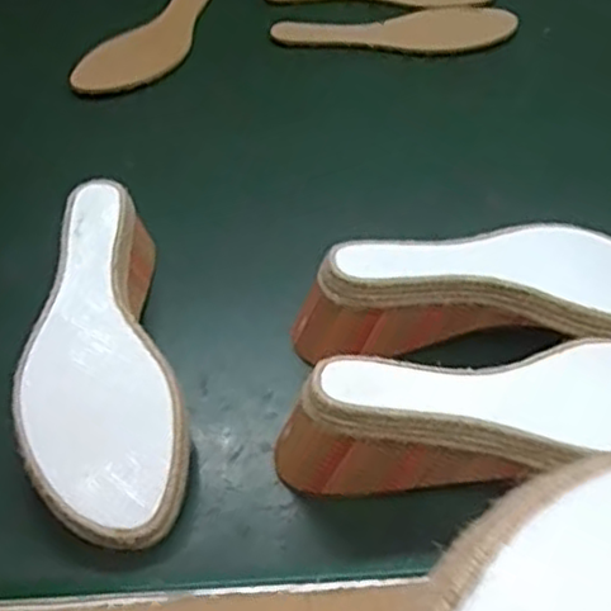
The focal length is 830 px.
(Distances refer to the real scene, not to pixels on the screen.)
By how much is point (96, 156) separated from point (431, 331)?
0.332m

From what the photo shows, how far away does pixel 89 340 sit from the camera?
1.565 ft

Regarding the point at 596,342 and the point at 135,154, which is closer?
the point at 596,342

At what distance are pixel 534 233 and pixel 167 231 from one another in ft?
0.869

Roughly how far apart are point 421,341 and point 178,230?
0.696 feet

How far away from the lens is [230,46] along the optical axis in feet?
2.656

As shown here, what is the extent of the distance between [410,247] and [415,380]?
0.101 meters

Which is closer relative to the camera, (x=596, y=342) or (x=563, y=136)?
(x=596, y=342)

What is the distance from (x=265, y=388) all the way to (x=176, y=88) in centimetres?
36.5

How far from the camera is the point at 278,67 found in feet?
2.583

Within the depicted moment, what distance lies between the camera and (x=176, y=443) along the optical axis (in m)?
0.447

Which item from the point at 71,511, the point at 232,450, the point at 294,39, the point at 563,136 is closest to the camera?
the point at 71,511

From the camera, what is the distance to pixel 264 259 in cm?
61.1

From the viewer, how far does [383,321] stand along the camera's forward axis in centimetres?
50.1

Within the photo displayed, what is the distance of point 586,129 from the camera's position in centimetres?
69.8

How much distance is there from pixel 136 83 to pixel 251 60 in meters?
0.109

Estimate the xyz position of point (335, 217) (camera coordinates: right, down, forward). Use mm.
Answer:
(23, -69, 650)

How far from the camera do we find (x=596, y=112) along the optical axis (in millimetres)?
711

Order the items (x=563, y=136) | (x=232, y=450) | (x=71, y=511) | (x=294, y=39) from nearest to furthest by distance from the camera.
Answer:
1. (x=71, y=511)
2. (x=232, y=450)
3. (x=563, y=136)
4. (x=294, y=39)

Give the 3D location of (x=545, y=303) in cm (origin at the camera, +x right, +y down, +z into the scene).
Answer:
(14.4, -0.1, 49.0)

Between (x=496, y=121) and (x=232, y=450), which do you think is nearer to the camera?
(x=232, y=450)

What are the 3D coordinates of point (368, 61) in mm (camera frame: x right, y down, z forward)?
(59, -229, 781)

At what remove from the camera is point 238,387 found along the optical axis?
20.45 inches
